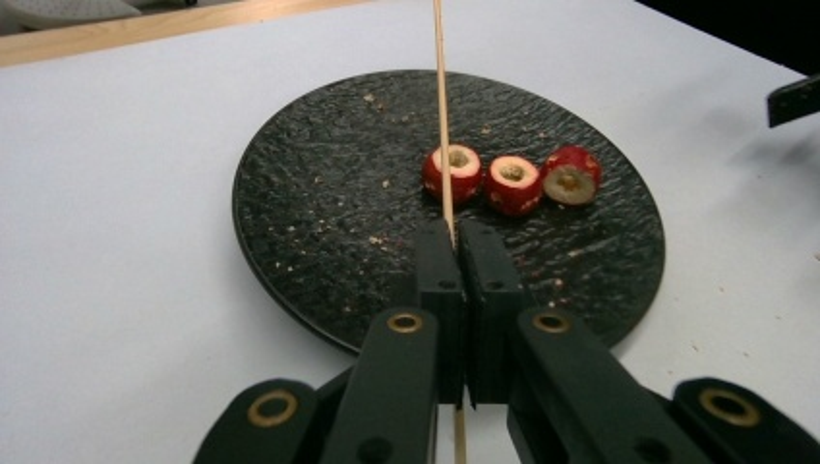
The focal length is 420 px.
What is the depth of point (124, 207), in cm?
20.7
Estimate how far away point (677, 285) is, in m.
0.210
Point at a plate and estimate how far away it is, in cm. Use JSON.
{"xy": [333, 205], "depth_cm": 20.3}
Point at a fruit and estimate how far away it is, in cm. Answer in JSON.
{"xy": [571, 169], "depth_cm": 20.5}
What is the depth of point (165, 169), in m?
0.228
